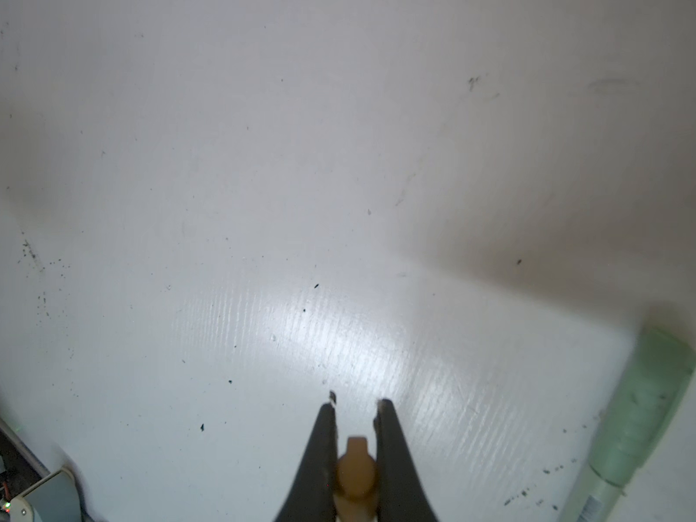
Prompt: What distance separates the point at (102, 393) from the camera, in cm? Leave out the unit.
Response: 28.7

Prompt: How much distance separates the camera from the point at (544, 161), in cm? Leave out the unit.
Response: 11.1

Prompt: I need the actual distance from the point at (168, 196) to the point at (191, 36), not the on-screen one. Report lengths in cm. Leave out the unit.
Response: 9.2

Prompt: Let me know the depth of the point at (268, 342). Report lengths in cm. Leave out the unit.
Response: 18.6

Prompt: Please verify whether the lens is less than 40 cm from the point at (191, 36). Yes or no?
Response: Yes.

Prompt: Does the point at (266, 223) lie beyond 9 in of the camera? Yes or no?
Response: No.

